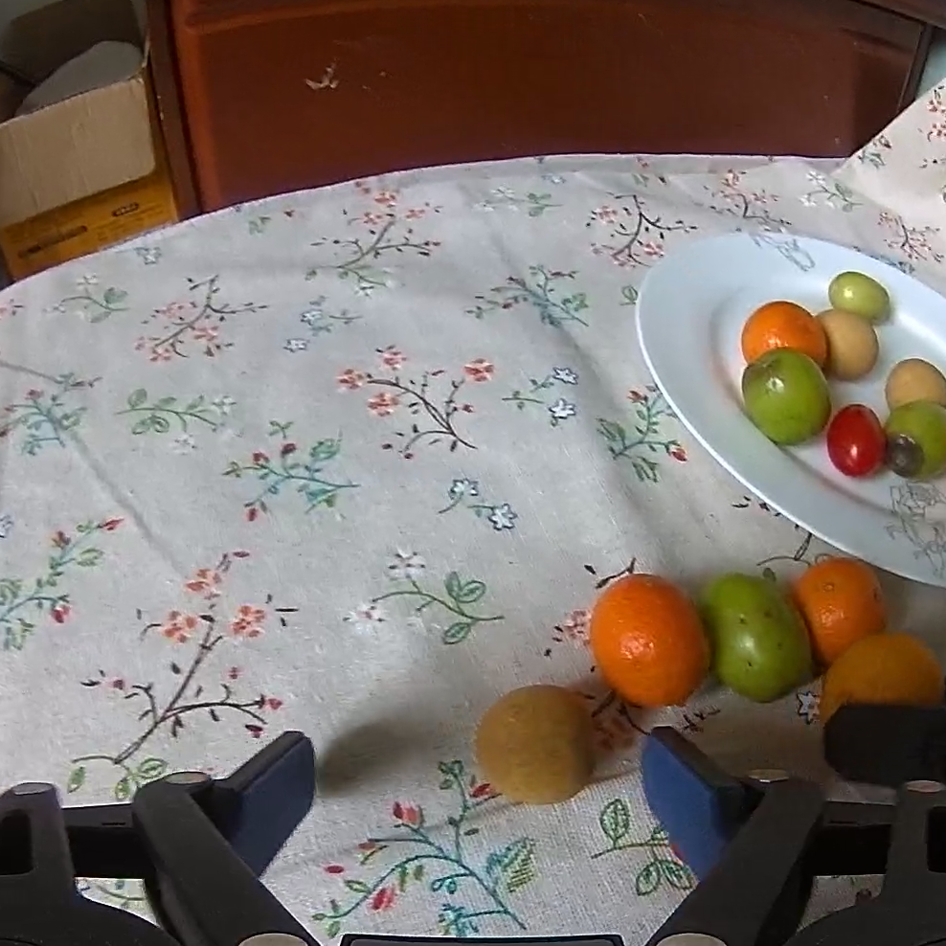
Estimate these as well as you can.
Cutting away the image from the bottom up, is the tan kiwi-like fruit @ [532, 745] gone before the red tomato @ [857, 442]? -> yes
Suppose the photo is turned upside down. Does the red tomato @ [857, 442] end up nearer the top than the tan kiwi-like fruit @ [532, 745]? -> no
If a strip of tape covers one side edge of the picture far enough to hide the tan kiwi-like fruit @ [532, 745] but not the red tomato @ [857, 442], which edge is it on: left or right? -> left
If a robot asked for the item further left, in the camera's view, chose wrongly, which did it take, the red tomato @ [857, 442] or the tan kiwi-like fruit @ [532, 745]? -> the red tomato
